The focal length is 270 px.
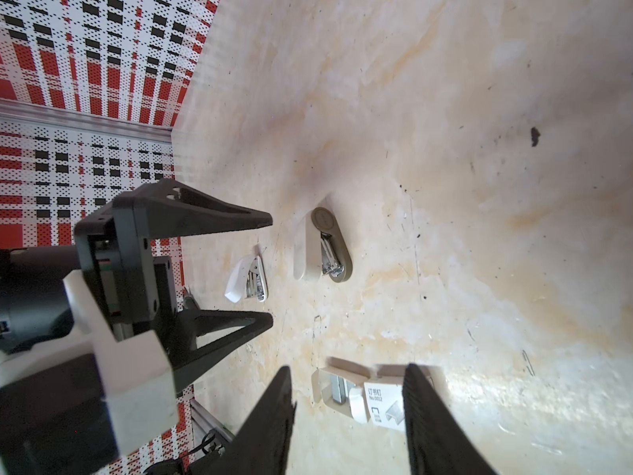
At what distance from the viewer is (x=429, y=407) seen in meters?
0.07

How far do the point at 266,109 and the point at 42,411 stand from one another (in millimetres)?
334

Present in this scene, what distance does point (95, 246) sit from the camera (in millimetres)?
155

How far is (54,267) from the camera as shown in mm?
166

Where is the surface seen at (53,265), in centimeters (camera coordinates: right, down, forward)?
(-14.5, 1.4, 16.6)

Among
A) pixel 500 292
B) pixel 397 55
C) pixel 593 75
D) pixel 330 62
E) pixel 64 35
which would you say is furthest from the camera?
pixel 64 35

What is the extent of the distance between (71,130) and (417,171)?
956 millimetres

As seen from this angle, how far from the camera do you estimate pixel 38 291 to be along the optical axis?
0.16 meters

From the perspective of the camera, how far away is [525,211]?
128mm

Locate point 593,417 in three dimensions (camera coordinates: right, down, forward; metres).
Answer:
(0.129, 0.079, 0.111)

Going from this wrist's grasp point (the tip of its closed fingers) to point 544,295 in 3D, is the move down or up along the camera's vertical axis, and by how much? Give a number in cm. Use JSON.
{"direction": "up", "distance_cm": 2.1}

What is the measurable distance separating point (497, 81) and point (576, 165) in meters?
0.06

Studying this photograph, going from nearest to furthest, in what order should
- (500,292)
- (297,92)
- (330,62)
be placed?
(500,292), (330,62), (297,92)

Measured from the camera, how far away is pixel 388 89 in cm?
19.6

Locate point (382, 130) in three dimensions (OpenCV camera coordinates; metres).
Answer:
(0.053, -0.079, 0.202)

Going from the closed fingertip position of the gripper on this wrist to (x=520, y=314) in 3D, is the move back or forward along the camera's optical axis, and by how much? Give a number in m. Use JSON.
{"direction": "forward", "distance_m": 0.038}

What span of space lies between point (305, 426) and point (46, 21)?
30.98 inches

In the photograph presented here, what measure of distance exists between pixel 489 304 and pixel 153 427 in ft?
0.56

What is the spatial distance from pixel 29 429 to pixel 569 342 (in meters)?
0.21

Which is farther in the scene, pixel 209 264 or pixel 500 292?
pixel 209 264

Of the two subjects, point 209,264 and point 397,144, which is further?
point 209,264

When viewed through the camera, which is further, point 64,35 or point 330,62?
point 64,35

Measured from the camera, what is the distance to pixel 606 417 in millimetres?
108

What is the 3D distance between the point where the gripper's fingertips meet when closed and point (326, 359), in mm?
194

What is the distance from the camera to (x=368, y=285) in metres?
0.22

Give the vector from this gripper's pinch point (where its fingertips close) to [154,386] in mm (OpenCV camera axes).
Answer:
(-68, 2, 11)

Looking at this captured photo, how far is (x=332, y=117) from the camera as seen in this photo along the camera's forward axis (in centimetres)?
24.9
